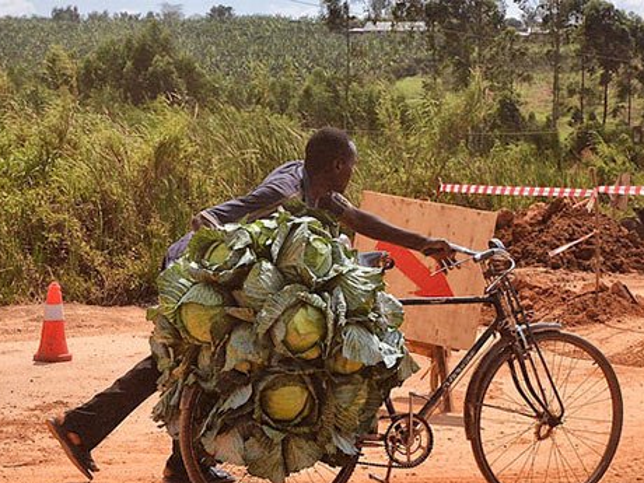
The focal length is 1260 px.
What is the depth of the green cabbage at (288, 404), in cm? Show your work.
Edges: (259, 401), (311, 401)
True span ≈ 21.0 cm
Span in pixels = 311 − 259 = 52 px
Distance = focal length × true span / span in pixels = 1260 × 21.0 / 52 = 508.8 cm
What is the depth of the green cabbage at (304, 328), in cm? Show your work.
Edges: (302, 304), (302, 353)
True span ≈ 19.7 cm
Span in pixels = 353 − 304 = 49 px
Distance = focal length × true span / span in pixels = 1260 × 19.7 / 49 = 506.6 cm
